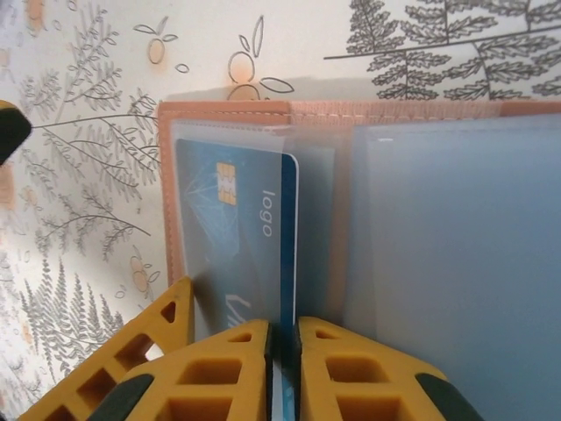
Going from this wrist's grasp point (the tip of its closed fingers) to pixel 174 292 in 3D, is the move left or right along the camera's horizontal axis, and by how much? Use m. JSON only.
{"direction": "left", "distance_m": 0.034}

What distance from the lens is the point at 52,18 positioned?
152 millimetres

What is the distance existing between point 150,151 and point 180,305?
60 millimetres

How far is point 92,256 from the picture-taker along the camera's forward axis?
6.85 inches

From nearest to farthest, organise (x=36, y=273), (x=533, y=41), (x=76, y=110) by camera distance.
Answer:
(x=533, y=41) < (x=76, y=110) < (x=36, y=273)

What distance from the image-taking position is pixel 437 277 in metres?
0.07

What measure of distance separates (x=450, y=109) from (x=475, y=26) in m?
0.02

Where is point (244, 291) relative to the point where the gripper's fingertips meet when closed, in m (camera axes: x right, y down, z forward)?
(-0.011, -0.010, 0.007)

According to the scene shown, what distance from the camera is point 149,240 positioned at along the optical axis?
0.14 metres

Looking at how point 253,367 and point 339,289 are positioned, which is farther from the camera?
point 339,289

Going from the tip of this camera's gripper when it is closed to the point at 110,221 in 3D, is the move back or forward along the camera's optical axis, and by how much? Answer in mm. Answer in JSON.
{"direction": "forward", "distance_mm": 63}

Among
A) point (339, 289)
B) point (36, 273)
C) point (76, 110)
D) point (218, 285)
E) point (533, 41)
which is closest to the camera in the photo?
point (533, 41)

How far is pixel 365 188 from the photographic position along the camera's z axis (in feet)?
0.26

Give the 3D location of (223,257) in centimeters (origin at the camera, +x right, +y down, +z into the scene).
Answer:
(-1.8, 1.4, 10.5)

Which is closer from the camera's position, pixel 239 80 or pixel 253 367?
pixel 253 367

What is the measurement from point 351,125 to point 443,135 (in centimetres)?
2.1

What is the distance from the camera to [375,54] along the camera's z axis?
0.254 ft

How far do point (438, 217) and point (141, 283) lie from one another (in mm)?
129

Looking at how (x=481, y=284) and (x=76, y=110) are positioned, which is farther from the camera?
(x=76, y=110)

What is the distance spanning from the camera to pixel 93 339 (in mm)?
193

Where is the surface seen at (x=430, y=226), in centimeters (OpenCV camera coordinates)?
(3.1, 0.4, 7.1)

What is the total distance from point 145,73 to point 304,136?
0.241ft

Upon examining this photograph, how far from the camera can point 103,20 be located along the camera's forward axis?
131 mm

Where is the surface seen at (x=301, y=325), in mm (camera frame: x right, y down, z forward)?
(5, 28, 84)

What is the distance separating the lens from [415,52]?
0.239 feet

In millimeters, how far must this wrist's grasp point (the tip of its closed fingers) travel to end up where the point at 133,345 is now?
43

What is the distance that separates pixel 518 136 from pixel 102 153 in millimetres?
149
